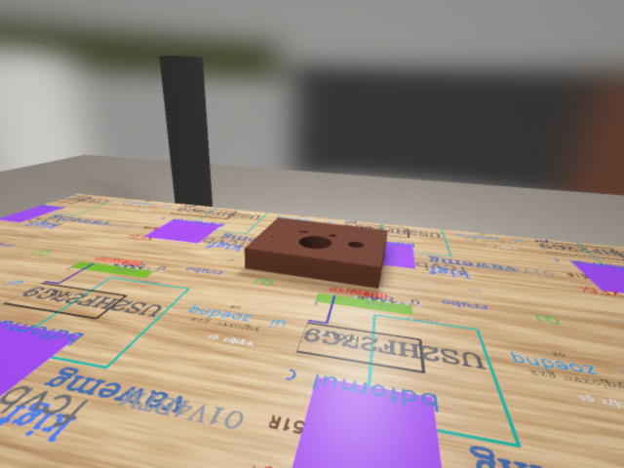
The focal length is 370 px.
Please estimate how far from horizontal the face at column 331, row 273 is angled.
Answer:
90°
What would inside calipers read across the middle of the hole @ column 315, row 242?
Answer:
4 cm
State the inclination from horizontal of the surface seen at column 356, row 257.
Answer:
0°
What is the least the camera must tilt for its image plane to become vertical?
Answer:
21°
